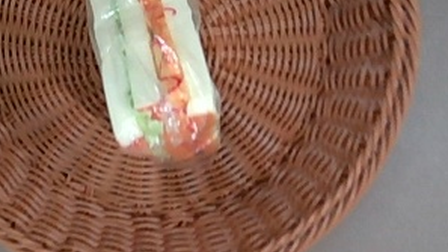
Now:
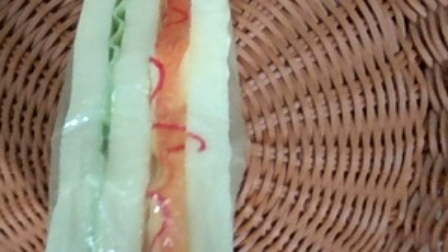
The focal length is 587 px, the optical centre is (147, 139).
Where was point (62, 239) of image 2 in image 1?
[111, 76]
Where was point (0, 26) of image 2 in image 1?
[34, 1]
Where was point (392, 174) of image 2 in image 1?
[309, 24]
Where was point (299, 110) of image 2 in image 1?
[237, 0]
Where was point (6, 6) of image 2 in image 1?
out of view
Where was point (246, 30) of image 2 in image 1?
out of view
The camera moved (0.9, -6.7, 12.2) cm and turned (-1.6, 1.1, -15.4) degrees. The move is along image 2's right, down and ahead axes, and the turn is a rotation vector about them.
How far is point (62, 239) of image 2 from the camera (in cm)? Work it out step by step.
Same point in image 1: (111, 76)
Lens distortion: small
Corrected for the turn = (111, 76) rotated by (1.6, -1.1, 15.4) degrees = (120, 51)
Parallax in y = 51 - 239 = -188 px
Pixels from centre = 51 - 139 = -88 px
Depth = (focal length * move down - pixels from centre * move ahead) / parallax = (587 * (-6.7) - (-88) * 12.2) / (-188) = (-3932.9 - (-1073.6)) / (-188) = -2859.3 / (-188) = 15.2 cm
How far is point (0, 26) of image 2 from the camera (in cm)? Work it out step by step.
Same point in image 1: (34, 1)
Lens distortion: small
Corrected for the turn = (34, 1) rotated by (1.6, -1.1, 15.4) degrees = (65, -44)
Parallax in y = -44 - 26 = -70 px
Pixels from centre = -44 - 139 = -183 px
Depth = (focal length * move down - pixels from centre * move ahead) / parallax = (587 * (-6.7) - (-183) * 12.2) / (-70) = (-3932.9 - (-2232.6)) / (-70) = -1700.3 / (-70) = 24.3 cm
